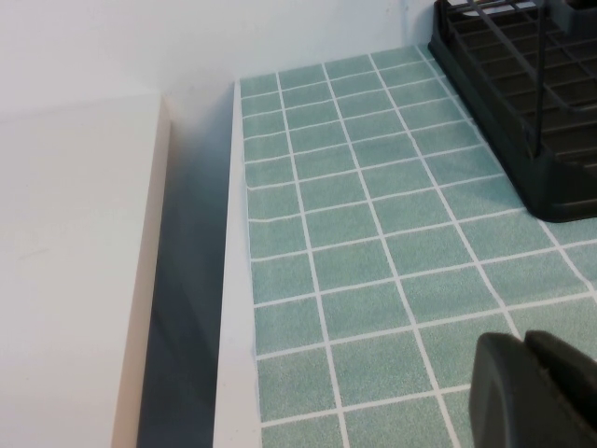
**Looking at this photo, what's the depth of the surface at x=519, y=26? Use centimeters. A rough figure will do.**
approximately 60 centimeters

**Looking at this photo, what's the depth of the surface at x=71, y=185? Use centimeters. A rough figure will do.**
approximately 51 centimeters

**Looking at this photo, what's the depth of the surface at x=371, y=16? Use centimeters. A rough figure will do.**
approximately 60 centimeters

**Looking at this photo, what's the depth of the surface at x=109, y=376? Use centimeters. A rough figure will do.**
approximately 34 centimeters

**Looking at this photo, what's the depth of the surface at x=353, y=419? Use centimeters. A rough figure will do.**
approximately 31 centimeters

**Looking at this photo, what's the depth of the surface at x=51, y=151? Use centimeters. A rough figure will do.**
approximately 56 centimeters

